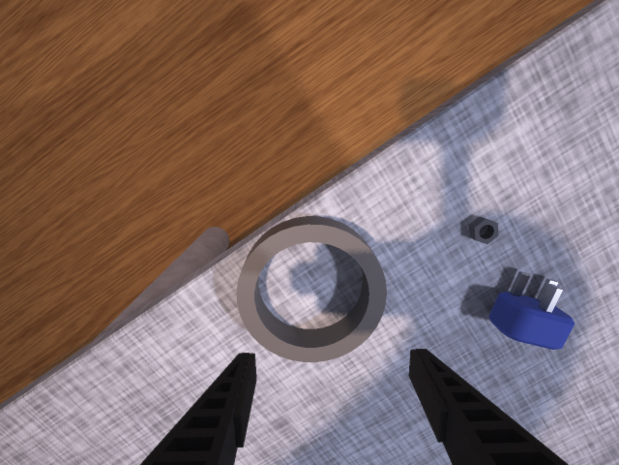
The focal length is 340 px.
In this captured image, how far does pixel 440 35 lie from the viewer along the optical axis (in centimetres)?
97.4

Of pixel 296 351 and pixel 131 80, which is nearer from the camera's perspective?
pixel 296 351

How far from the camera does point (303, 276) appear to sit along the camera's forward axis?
249 millimetres

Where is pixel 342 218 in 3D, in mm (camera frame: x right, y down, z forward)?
(23, -10, 238)

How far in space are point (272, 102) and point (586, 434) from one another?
3.175ft

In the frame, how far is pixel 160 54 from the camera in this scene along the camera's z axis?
38.02 inches

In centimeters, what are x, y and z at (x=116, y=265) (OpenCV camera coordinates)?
(-63.2, 10.9, 112.5)

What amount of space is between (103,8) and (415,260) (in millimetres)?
1124

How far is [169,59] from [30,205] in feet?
2.063

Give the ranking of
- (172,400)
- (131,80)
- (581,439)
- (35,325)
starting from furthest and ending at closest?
1. (35,325)
2. (131,80)
3. (581,439)
4. (172,400)

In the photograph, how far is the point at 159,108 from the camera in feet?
3.288

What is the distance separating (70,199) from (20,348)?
58.4cm

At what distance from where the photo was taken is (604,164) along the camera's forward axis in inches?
9.20

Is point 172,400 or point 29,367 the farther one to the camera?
point 29,367

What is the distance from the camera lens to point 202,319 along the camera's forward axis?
0.255 meters

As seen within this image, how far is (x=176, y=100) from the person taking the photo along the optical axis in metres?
0.998

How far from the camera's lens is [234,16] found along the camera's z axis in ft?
3.106
